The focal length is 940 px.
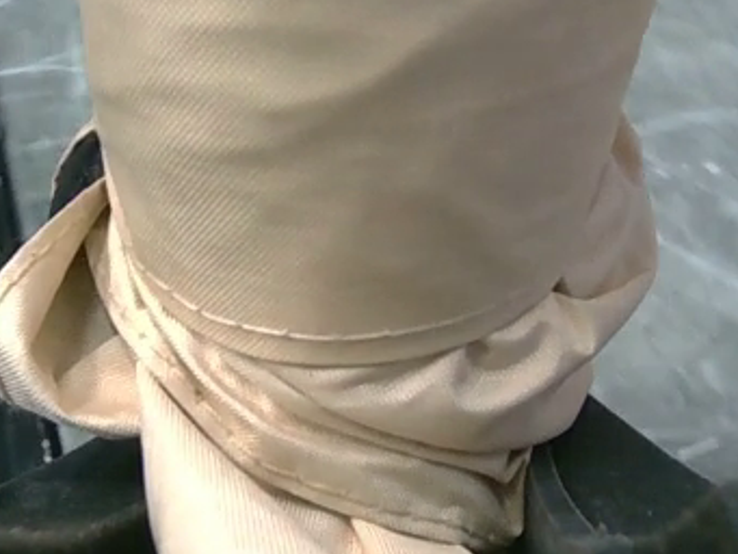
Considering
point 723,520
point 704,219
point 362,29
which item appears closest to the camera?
point 723,520

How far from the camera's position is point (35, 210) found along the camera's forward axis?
0.506 metres

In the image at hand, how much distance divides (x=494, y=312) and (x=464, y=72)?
0.022m

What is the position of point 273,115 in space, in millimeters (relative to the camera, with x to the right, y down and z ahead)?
(-7, -12, 72)

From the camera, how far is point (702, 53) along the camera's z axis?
1.293 feet

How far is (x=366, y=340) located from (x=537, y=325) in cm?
1.6

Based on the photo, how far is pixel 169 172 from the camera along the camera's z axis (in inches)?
3.06

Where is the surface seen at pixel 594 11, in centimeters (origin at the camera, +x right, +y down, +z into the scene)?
(1.8, -2.1, 7.2)

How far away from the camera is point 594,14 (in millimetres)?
72

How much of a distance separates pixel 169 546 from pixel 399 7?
1.64 inches

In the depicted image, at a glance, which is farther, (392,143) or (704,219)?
(704,219)

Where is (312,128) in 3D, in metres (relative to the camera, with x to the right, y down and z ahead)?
(-0.004, -0.011, 0.072)

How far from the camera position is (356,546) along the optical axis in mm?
81

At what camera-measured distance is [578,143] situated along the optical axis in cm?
7.8

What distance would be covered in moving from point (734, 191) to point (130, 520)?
0.353m

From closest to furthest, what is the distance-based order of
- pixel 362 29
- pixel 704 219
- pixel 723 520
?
pixel 723 520, pixel 362 29, pixel 704 219

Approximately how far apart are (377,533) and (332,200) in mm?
29

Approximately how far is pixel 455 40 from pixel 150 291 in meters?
0.036

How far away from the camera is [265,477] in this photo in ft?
0.263

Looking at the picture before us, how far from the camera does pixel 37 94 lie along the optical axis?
1.728 feet

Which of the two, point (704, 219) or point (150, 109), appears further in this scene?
point (704, 219)

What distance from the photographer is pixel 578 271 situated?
85 millimetres
